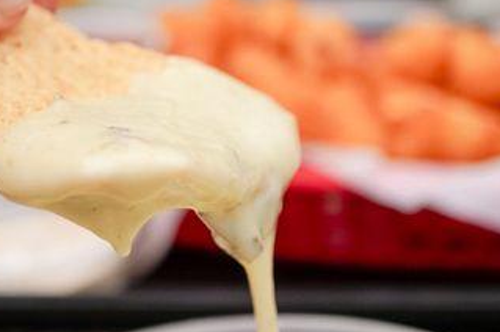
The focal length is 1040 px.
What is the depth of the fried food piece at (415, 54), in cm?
38.5
